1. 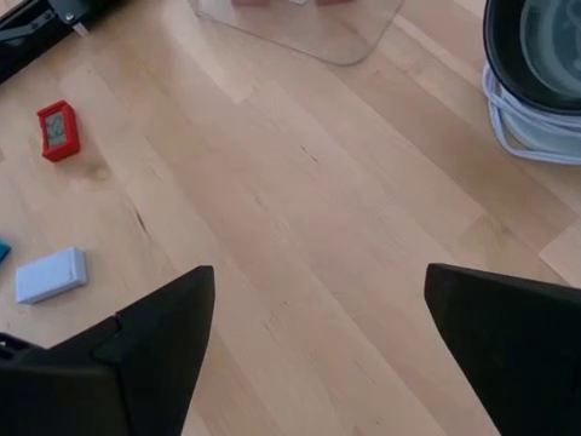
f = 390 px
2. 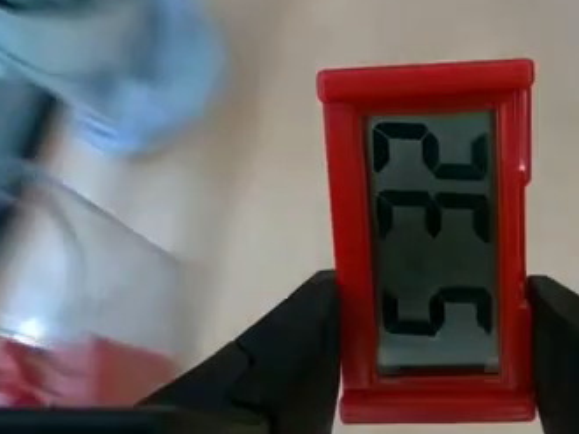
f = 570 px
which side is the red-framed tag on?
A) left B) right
B
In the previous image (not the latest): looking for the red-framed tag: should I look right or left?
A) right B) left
B
